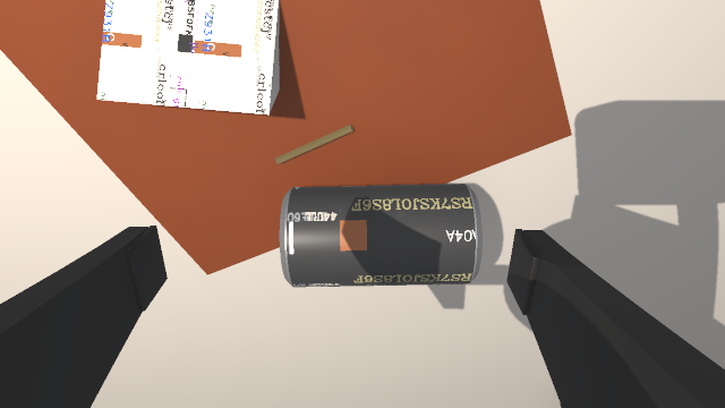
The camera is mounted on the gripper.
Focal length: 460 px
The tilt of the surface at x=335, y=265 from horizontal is 5 degrees.
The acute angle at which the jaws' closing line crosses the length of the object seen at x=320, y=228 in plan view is 2 degrees.
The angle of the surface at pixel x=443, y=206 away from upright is 21 degrees.
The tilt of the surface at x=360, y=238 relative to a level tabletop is 36 degrees.
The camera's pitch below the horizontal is 55 degrees.
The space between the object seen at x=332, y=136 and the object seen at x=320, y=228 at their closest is 1.8 centimetres.
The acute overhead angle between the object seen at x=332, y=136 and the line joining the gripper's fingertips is 26 degrees.
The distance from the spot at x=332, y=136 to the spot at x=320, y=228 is 6.2 centimetres.
